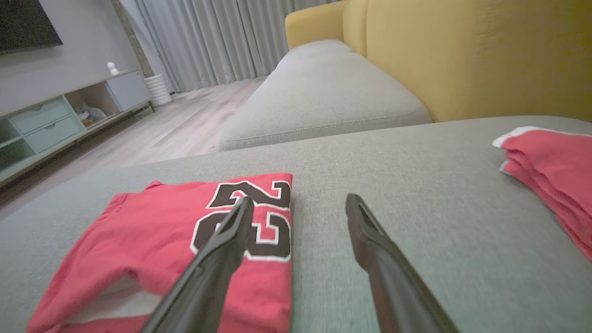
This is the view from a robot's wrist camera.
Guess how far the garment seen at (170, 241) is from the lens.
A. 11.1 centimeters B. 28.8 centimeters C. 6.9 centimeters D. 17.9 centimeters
D
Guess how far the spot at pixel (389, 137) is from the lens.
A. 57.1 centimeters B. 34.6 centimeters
B
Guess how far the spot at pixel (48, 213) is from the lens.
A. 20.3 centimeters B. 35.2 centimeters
B
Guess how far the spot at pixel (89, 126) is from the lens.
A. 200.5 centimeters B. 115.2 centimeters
A
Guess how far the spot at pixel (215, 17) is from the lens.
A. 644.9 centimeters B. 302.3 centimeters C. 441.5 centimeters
B
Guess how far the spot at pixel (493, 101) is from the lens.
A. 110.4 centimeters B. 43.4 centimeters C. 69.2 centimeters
B
